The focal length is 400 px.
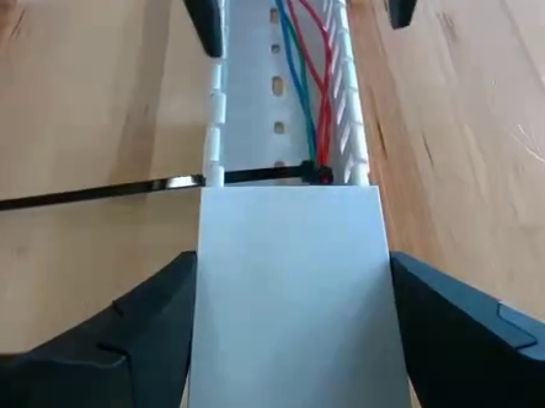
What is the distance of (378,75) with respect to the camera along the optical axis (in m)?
0.182

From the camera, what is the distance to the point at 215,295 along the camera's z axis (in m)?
0.094

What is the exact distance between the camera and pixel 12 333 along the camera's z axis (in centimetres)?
13.4

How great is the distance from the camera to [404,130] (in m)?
0.169

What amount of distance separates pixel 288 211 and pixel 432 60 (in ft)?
0.407

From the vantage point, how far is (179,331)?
0.257ft

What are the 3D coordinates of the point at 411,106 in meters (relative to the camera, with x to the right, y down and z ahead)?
(0.060, -0.042, 0.174)

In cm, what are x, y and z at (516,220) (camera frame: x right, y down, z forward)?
(8.9, 0.6, 14.7)

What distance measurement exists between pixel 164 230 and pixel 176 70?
0.261 ft

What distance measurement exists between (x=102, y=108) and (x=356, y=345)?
5.83 inches

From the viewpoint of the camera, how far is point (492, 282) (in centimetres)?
13.8

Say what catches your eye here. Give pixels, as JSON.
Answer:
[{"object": "black zip tie", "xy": [60, 199]}]

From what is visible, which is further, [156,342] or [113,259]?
[113,259]

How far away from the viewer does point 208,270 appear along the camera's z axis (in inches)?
3.81

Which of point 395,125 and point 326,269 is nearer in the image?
point 326,269

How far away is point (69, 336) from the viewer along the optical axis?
61mm

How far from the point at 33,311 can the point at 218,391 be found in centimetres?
8.9

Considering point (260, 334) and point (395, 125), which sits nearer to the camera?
point (260, 334)
